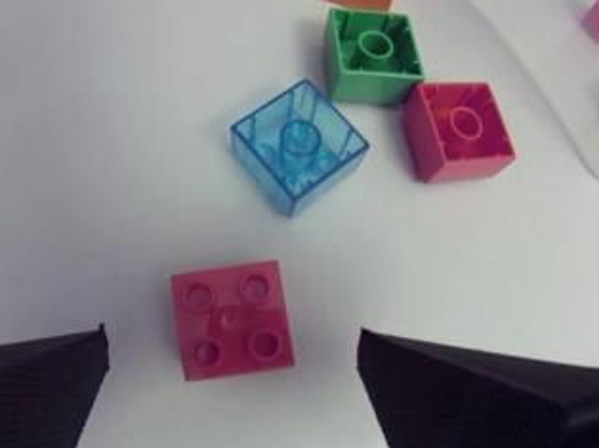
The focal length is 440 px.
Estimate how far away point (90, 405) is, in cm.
9.6
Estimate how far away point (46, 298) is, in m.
0.142
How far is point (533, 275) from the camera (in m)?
0.139
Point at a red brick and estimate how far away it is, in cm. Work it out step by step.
Position in the image: (233, 321)
Edges: (173, 329), (285, 313)
Size in pixels = √((285 - 173)² + (329 - 313)²) = 113 px
Physical size ≈ 3.2 cm
Depth = focal length × physical size / size in pixels = 440 × 3.2 / 113 = 12.5 cm
